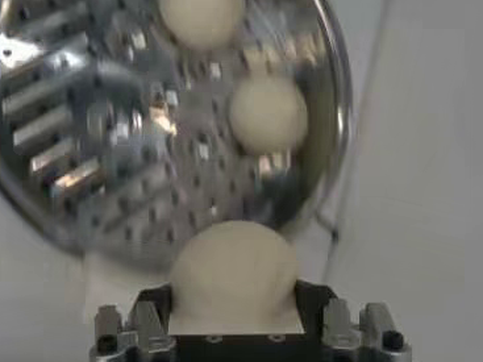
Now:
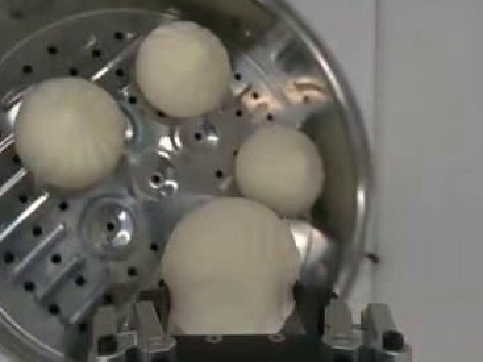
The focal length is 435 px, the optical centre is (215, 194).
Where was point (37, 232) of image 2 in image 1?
[43, 110]
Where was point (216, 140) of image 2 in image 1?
[218, 72]
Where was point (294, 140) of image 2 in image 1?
[287, 90]
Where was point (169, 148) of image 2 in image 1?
[175, 70]
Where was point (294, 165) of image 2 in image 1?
[284, 110]
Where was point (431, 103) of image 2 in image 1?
[412, 105]
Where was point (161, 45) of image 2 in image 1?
out of view
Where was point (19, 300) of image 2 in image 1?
[13, 165]
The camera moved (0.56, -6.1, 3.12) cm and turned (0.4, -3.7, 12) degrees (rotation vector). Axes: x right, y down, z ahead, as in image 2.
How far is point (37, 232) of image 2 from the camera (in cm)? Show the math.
Same point in image 1: (43, 110)
Lens distortion: small
With the camera's turn undone = (43, 110) rotated by (-0.4, 3.7, -12) degrees = (62, 149)
Shift in y = 149 - 232 = -83 px
Pixels from centre = 149 - 194 = -45 px
Depth = (focal length * move down - pixels from centre * move ahead) / shift = (435 * (-6.1) - (-45) * 3.12) / (-83) = (-2653.5 - (-140.4)) / (-83) = -2513.1 / (-83) = 30.3 cm
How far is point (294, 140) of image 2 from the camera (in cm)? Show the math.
Same point in image 1: (287, 90)
Lens distortion: small
With the camera's turn undone = (287, 90) rotated by (-0.4, 3.7, -12) degrees = (293, 76)
Shift in y = 76 - 140 = -64 px
Pixels from centre = 76 - 194 = -118 px
Depth = (focal length * move down - pixels from centre * move ahead) / shift = (435 * (-6.1) - (-118) * 3.12) / (-64) = (-2653.5 - (-368.16)) / (-64) = -2285.34 / (-64) = 35.7 cm
